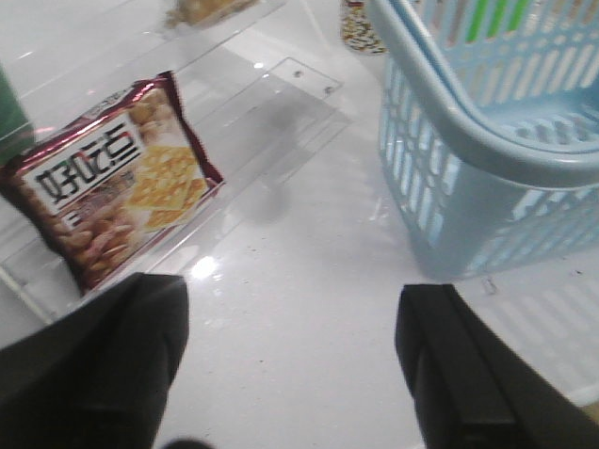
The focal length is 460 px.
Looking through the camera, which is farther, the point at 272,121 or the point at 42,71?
the point at 42,71

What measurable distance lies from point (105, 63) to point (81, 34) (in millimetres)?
80

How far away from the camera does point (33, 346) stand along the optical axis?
0.078 meters

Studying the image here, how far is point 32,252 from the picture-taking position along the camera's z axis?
16.19 inches

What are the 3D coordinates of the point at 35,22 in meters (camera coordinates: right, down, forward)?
(-0.361, -0.277, 0.625)

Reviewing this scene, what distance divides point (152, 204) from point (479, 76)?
32.4cm

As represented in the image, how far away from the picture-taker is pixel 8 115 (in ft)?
1.035

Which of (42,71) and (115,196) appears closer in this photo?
(115,196)

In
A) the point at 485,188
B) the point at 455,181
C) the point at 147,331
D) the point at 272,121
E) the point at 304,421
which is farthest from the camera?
the point at 272,121

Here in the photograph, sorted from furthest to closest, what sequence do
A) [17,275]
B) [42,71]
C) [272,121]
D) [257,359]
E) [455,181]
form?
1. [42,71]
2. [272,121]
3. [17,275]
4. [257,359]
5. [455,181]

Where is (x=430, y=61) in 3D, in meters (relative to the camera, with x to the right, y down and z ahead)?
(0.076, -0.094, 0.265)

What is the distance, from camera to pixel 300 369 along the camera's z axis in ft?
1.154

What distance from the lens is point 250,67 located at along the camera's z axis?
1.842 ft

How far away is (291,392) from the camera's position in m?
0.343

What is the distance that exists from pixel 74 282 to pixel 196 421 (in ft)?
0.518

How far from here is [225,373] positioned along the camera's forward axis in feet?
1.152

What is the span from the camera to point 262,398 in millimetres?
340

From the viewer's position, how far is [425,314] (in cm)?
9.8

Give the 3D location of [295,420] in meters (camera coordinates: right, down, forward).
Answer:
(-0.003, 0.137, 0.332)

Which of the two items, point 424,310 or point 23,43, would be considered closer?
point 424,310

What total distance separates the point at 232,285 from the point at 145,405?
31.1cm

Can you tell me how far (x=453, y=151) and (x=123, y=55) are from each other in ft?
1.584

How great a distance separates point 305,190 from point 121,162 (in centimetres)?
17.4
